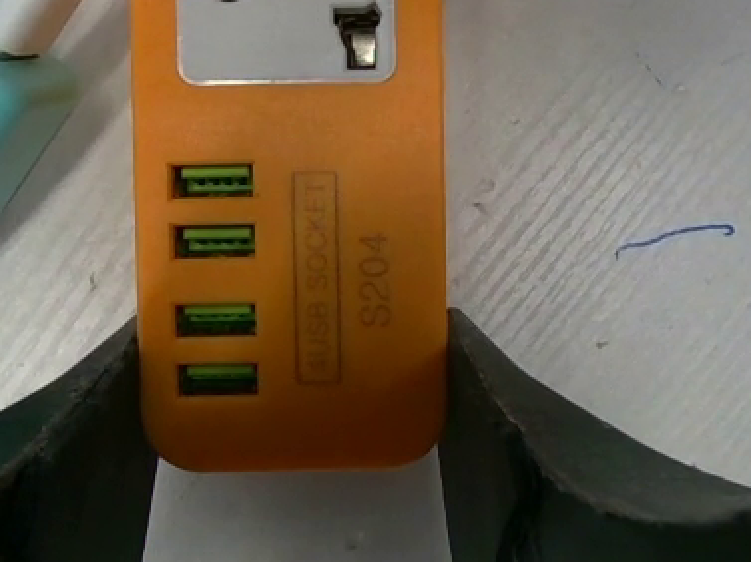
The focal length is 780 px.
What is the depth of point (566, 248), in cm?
15.1
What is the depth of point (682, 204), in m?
0.151
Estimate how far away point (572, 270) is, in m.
0.151
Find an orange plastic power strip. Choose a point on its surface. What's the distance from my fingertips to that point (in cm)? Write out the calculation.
Where the fingertips would meet: pixel (304, 320), depth: about 14.8 cm
Orange plastic power strip: pixel (323, 373), depth: about 12.0 cm
Forward = object depth - fingertip depth = 12.0 - 14.8 = -2.8 cm
Right of the fingertips: about 0.4 cm
Down from the fingertips: about 0.4 cm
Total distance = sqrt(forward^2 + right^2 + down^2) = sqrt((-2.8)^2 + 0.4^2 + 0.4^2) = 2.9 cm
